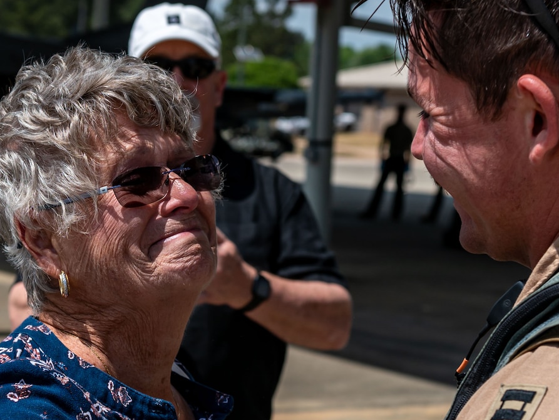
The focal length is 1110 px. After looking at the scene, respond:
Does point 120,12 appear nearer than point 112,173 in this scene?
No

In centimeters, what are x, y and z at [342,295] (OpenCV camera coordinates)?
(19, 26, 332)

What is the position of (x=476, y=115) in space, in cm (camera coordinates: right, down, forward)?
(23, -11, 129)

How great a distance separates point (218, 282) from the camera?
2.85 meters

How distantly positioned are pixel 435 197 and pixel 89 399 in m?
23.9

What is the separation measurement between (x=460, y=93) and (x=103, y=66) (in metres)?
0.81

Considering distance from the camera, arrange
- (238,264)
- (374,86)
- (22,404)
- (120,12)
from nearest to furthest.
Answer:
(22,404) < (238,264) < (120,12) < (374,86)

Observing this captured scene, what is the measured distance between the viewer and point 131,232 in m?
1.86

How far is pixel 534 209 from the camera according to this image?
1320 mm

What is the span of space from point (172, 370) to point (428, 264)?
13.6 metres

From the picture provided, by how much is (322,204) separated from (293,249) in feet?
27.7

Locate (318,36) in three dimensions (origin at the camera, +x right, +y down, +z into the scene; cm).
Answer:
(43, -186, 1208)

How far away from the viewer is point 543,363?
3.62 feet

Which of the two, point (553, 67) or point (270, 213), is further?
point (270, 213)

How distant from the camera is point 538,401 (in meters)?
1.06

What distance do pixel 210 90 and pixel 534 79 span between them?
7.19ft

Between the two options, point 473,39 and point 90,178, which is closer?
point 473,39

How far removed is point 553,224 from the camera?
1323mm

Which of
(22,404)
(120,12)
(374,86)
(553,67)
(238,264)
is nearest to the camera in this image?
(553,67)

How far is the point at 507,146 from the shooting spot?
4.22ft

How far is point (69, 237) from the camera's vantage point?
1863mm

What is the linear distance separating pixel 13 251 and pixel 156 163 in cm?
31

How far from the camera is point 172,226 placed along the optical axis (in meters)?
1.91
